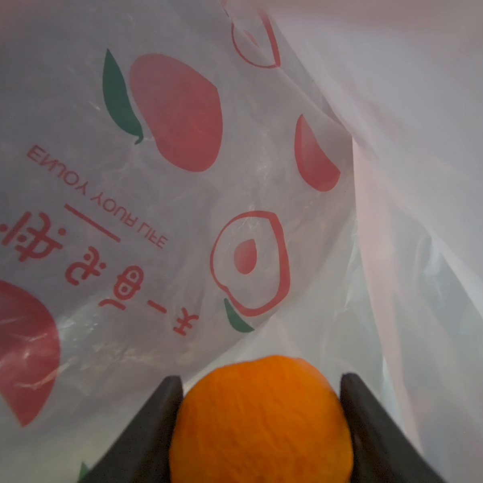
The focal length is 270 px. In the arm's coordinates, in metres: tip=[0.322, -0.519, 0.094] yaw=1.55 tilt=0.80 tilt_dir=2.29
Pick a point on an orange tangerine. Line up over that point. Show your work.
Orange tangerine: at (261, 417)
Where the gripper would land: (252, 391)
Offset right in the picture ≈ -0.013 m (as if seen from straight overhead; perspective puts the point's pixel right of the landing spot)
Offset up in the picture ≈ 0.006 m (as if seen from straight overhead; perspective puts the point's pixel below the landing spot)
Picture right, in the arm's axes = (cos(yaw), sin(yaw)) = (cos(1.55), sin(1.55)) = (0.021, 1.000)
Picture up, in the arm's axes = (-sin(yaw), cos(yaw)) = (-1.000, 0.021)
Move = offset right × picture right + offset up × picture up = -0.013 × (0.021, 1.000) + 0.006 × (-1.000, 0.021) = (-0.006, -0.013) m
Goal = tip + move = (0.322, -0.519) + (-0.006, -0.013) = (0.316, -0.532) m
Length of the move = √((-0.006)² + (-0.013)²) = 0.014 m
Lined up before moving (within 0.02 m)? 0.014 < 0.02, so yes
